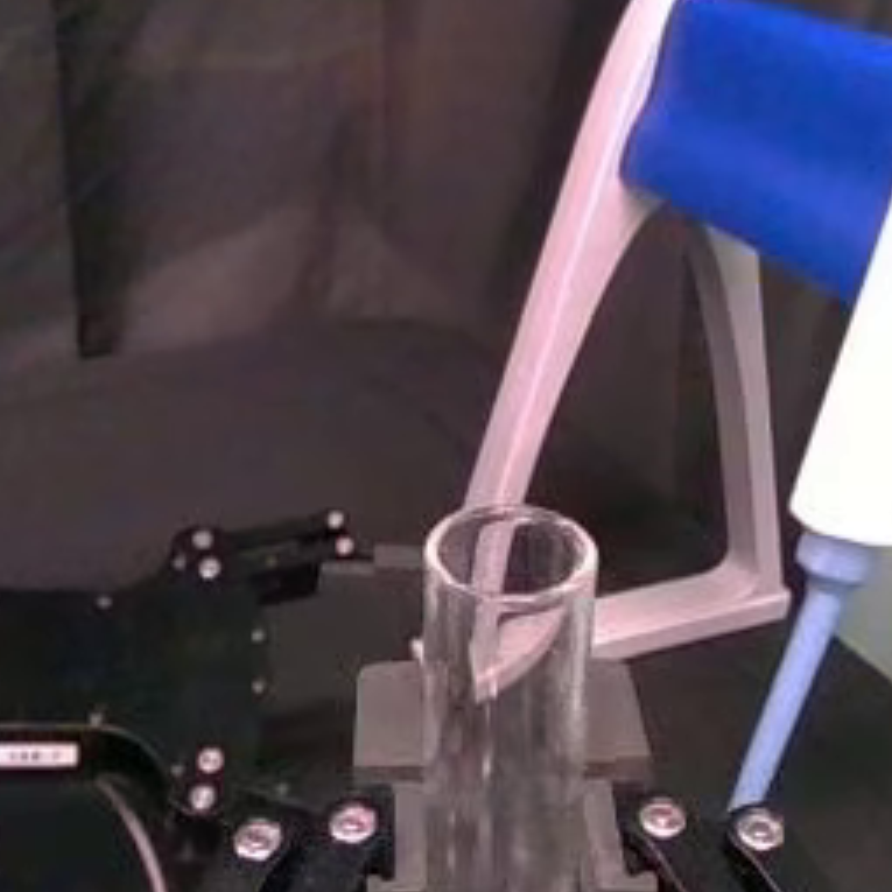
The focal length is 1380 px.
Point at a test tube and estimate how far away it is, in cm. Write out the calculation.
Pixel: (505, 568)
Opposite edges: (425, 746), (582, 746)
Apparent span = 582 − 425 = 157 px
Physical span ≈ 1.6 cm
Distance from the camera = focal length × physical span / apparent span = 1380 × 1.6 / 157 = 14.1 cm
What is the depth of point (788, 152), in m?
0.41
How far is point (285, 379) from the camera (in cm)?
79.7
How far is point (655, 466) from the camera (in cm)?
93.7
